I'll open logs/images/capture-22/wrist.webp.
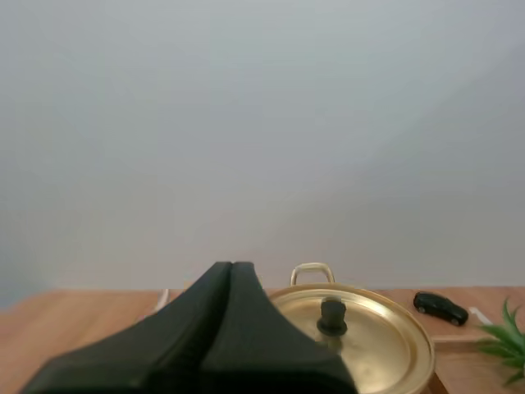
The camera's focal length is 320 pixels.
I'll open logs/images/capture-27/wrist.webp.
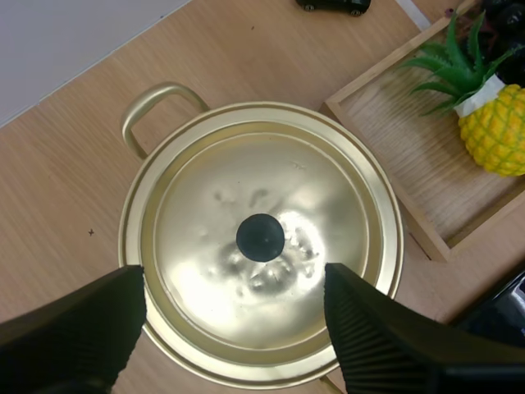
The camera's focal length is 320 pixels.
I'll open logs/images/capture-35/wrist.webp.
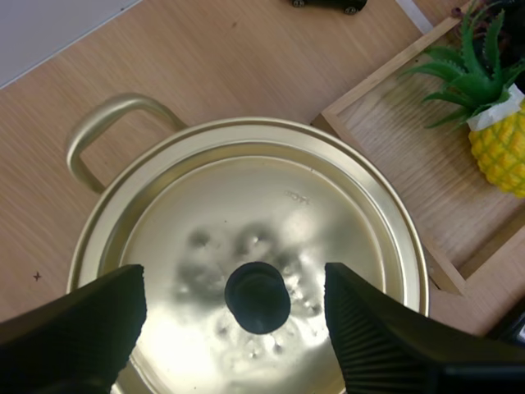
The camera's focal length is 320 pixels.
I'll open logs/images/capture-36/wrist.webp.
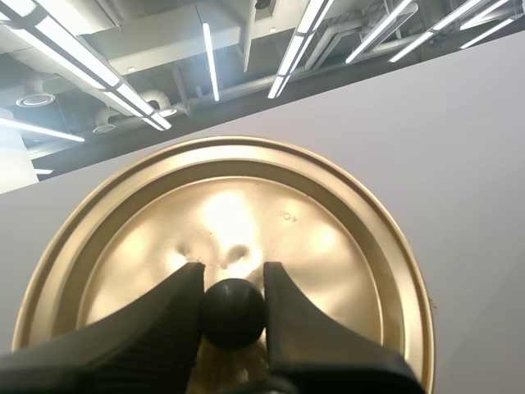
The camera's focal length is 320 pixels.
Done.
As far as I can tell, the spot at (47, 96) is 3311 millimeters from the camera.
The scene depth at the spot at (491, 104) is 508 millimeters.
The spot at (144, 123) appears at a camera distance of 4222 millimeters.
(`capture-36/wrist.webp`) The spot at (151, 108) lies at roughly 3761 millimeters from the camera.
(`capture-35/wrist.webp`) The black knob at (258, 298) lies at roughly 126 millimeters from the camera.
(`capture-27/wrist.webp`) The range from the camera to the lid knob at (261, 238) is 167 millimeters.
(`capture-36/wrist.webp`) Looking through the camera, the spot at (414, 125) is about 497 millimeters away.
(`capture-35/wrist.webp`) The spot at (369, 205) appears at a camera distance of 166 millimeters.
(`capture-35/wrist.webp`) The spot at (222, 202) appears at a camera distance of 159 millimeters.
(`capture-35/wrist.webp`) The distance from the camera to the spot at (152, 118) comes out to 228 millimeters.
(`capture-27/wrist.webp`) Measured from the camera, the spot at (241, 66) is 280 millimeters away.
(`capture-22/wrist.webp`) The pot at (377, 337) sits 290 millimeters from the camera.
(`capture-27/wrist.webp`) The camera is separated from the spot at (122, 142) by 270 millimeters.
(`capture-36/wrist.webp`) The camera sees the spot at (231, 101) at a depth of 4551 millimeters.
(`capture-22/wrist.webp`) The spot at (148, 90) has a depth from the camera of 432 millimeters.
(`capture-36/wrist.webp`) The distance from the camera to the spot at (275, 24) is 3706 millimeters.
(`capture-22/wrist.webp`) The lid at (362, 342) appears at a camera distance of 280 millimeters.
